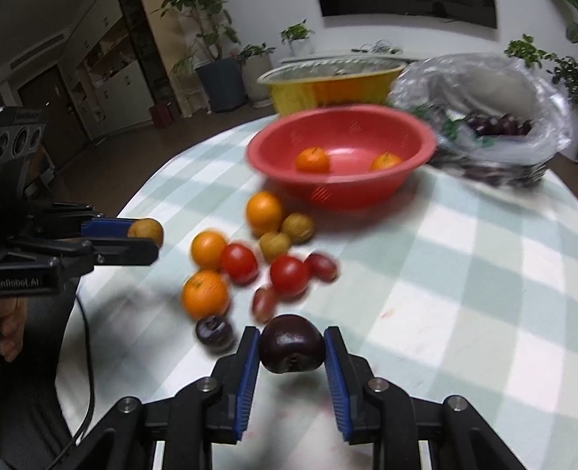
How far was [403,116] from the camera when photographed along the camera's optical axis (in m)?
0.28

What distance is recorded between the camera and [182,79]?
7.944 ft

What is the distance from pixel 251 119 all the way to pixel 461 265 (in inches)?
84.92

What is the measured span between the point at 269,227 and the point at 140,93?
375.0cm

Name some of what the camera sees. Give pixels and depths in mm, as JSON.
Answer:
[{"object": "yellow foil tub", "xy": [333, 83], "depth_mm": 309}, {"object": "dark plum", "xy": [290, 343], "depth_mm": 103}, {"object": "red bowl", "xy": [416, 138], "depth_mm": 251}, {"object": "plastic bag", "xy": [486, 90], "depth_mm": 271}]

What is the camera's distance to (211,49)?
81.57 inches

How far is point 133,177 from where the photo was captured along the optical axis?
6.094ft

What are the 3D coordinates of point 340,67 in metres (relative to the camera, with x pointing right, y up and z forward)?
(0.105, 0.351, 0.472)

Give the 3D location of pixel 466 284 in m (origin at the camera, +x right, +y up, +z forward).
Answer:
(0.137, -0.035, 0.172)

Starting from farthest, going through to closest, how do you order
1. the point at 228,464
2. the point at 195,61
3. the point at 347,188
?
the point at 195,61 > the point at 347,188 > the point at 228,464

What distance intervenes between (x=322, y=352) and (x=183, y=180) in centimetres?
36.0

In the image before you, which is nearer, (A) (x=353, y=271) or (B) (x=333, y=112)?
(A) (x=353, y=271)

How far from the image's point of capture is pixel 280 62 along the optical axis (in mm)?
2030

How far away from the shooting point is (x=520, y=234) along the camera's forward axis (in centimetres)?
19.2

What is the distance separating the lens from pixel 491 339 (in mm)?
136

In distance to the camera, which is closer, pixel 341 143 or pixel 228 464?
pixel 228 464

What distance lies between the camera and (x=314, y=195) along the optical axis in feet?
0.78

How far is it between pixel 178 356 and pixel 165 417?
13.1cm
